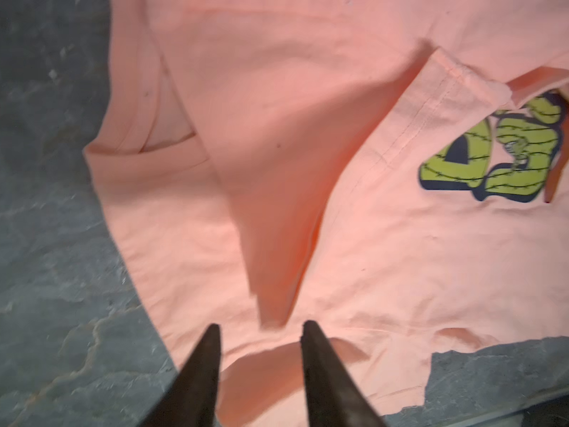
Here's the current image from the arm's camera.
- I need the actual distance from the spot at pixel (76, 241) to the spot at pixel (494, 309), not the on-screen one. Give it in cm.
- Close to 38.3 centimeters.
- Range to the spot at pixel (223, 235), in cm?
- Approximately 16.8 centimeters.
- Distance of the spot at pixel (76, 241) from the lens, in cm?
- It's 14.2 centimeters away.
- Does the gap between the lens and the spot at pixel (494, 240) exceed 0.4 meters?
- no
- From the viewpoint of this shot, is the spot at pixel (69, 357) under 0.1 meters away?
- no
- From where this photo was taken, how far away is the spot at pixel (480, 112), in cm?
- The depth is 18.3 centimeters.
